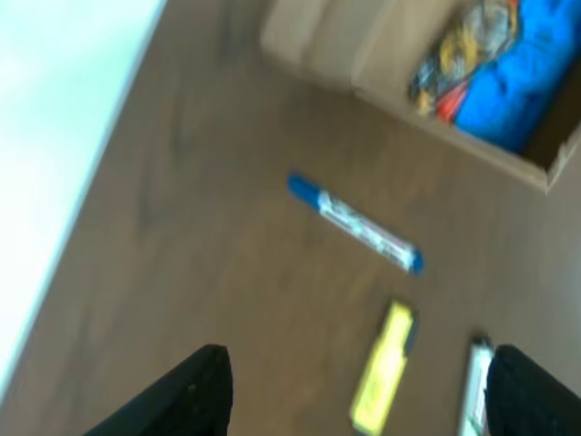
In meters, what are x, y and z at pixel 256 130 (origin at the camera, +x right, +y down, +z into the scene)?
(-0.031, -0.083, 0.448)

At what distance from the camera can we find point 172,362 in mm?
507

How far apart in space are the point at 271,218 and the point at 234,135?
9.0 cm

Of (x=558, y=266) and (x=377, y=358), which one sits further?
(x=377, y=358)

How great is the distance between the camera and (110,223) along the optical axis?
547 millimetres

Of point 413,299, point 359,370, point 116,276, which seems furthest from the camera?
point 116,276

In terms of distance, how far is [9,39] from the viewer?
41.9cm

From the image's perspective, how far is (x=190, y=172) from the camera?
489mm

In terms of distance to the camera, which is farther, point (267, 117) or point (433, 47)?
point (267, 117)

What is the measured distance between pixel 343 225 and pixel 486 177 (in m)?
0.127

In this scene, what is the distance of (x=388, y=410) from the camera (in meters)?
0.387

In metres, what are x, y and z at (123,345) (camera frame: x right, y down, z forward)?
(-0.181, 0.139, 0.541)

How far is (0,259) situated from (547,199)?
54.8 cm

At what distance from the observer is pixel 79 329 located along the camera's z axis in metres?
0.577

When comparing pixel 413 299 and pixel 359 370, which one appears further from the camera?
pixel 359 370

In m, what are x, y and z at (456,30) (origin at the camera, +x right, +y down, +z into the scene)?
(0.121, -0.138, 0.323)

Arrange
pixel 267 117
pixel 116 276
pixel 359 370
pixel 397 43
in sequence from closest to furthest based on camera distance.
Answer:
pixel 397 43
pixel 359 370
pixel 267 117
pixel 116 276

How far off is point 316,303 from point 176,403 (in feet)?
1.157

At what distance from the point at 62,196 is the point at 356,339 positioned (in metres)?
0.369

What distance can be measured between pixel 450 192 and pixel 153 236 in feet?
1.038

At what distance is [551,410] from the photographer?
0.203 feet

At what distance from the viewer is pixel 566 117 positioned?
312 millimetres

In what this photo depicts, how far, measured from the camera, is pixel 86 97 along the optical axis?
505mm
